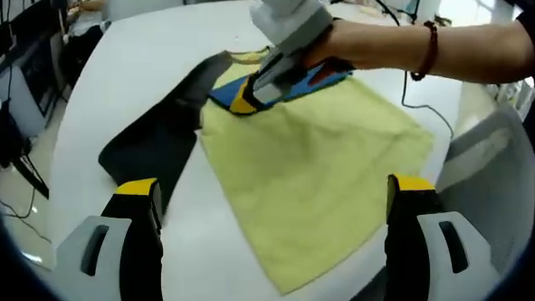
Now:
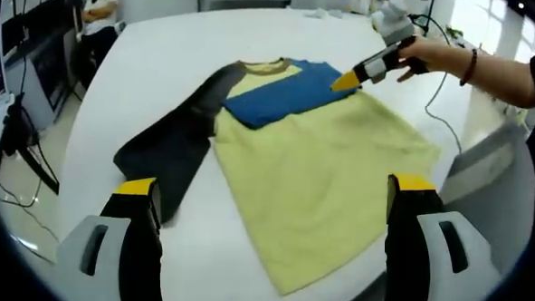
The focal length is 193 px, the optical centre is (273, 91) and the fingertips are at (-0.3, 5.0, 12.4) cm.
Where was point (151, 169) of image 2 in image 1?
[138, 165]
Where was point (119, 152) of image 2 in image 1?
[104, 150]
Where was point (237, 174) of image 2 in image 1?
[227, 167]
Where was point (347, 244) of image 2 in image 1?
[345, 238]
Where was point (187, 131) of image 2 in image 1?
[173, 124]
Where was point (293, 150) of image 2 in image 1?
[283, 139]
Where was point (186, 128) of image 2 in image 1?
[172, 121]
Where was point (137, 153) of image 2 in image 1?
[123, 150]
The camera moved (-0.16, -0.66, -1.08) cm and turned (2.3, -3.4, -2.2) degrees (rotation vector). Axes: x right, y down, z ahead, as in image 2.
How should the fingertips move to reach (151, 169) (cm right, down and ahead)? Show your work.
In image 1: (138, 165)
Lens distortion: too large to triangulate
Depth by eye ≈ 19.0 cm
Right of the camera ≈ -15.0 cm
Down from the camera ≈ 9.7 cm
Offset = (right, down, depth) - fingertips = (-15.0, 9.7, 19.0) - (-0.3, 5.0, 12.4) = (-14.7, 4.7, 6.6) cm
Would closing now pinch that exact spot? no
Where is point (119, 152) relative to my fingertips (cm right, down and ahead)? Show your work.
In image 1: (104, 150)
Lens distortion: too large to triangulate
Depth by eye ≈ 17.5 cm
Right of the camera ≈ -19.4 cm
Down from the camera ≈ 7.8 cm
Offset = (right, down, depth) - fingertips = (-19.4, 7.8, 17.5) - (-0.3, 5.0, 12.4) = (-19.1, 2.8, 5.1) cm
Would closing now pinch that exact spot? no
